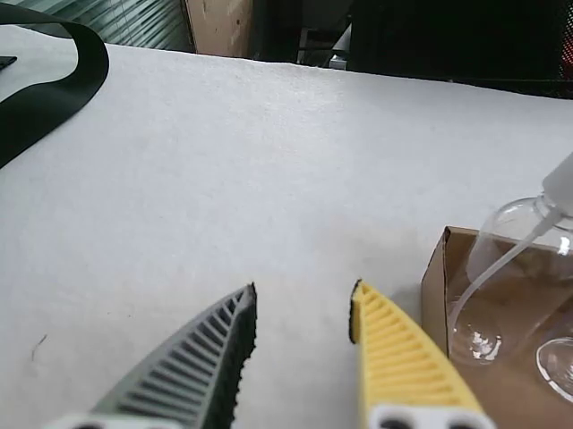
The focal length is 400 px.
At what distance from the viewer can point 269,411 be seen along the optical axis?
0.216m

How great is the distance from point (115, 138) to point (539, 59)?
530mm

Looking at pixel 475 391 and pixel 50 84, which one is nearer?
pixel 475 391

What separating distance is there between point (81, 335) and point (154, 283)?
2.01 inches

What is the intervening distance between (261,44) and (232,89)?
1.183 meters

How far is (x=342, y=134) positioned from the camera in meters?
0.387

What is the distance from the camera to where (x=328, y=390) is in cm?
22.4

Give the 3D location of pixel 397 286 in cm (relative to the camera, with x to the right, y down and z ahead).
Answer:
(7.4, 4.8, 27.1)

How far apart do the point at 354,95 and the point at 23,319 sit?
35.6cm

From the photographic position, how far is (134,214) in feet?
1.015

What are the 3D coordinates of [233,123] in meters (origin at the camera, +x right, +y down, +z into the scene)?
(-0.052, -0.089, 0.394)

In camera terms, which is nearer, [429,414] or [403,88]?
[429,414]

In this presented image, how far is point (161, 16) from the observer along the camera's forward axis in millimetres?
928

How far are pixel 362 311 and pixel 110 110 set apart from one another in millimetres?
366

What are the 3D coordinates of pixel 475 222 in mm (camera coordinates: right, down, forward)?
(146, 5, 313)

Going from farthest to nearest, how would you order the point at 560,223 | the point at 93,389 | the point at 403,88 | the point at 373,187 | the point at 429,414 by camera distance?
the point at 403,88 > the point at 373,187 > the point at 93,389 > the point at 560,223 > the point at 429,414

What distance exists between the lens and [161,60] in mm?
476

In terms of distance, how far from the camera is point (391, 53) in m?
0.597

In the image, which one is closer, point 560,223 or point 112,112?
point 560,223

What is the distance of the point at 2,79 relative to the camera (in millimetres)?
438

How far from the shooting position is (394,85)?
451 mm

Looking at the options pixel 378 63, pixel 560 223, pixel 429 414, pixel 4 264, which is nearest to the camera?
pixel 429 414

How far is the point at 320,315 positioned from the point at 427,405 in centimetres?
16.7
